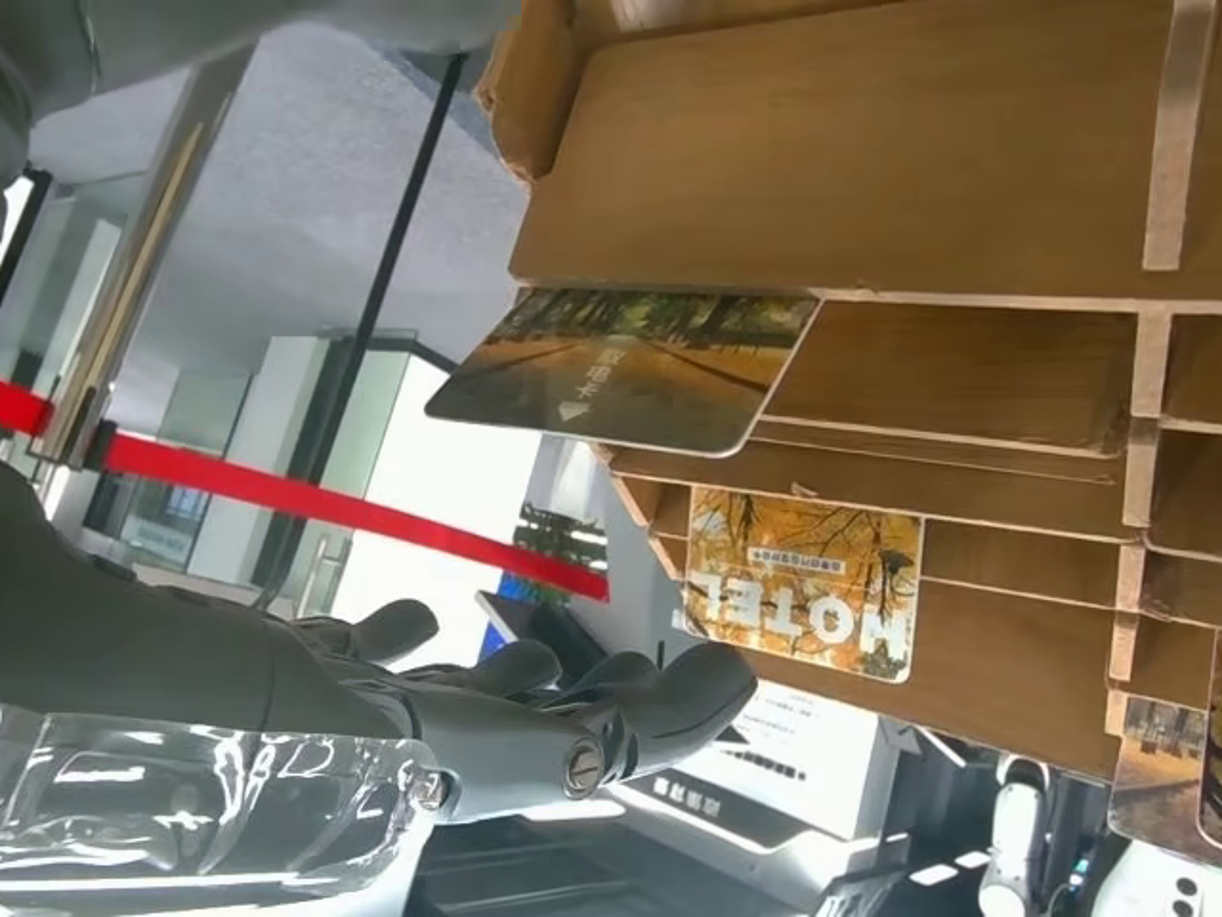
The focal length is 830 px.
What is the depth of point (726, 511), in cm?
18.1
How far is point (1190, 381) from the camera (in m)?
0.104
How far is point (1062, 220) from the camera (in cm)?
9.5
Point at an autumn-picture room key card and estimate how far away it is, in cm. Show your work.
Pixel: (802, 564)
Edge pixels: (687, 566), (917, 601)
Apparent size = √((917 - 687)² + (601 - 566)²) = 233 px
Actual size ≈ 4.8 cm
Distance from the camera = focal length · actual size / apparent size = 830 · 4.8 / 233 = 17.1 cm
